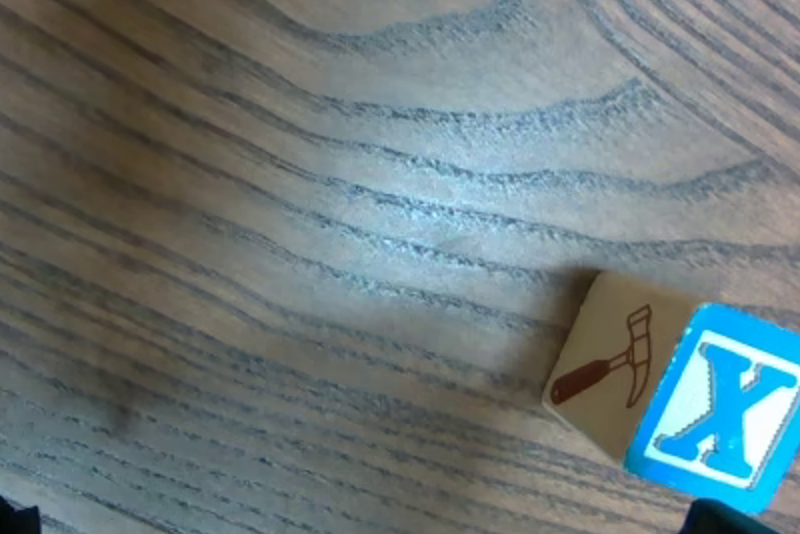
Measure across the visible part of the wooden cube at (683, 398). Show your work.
Actual size ≈ 3.0 cm
Edge pixels: (652, 478), (721, 305)
Apparent size = sqrt((721 - 652)^2 + (478 - 305)^2) = 186 px
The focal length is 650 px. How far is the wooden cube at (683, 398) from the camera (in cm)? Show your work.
Depth = focal length * actual size / apparent size = 650 * 3.0 / 186 = 10.5 cm
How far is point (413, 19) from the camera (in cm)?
11.7
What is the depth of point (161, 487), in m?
0.13
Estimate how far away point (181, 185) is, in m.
0.12
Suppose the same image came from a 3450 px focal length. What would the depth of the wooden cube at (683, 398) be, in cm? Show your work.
Depth = focal length * actual size / apparent size = 3450 * 3.0 / 186 = 55.6 cm
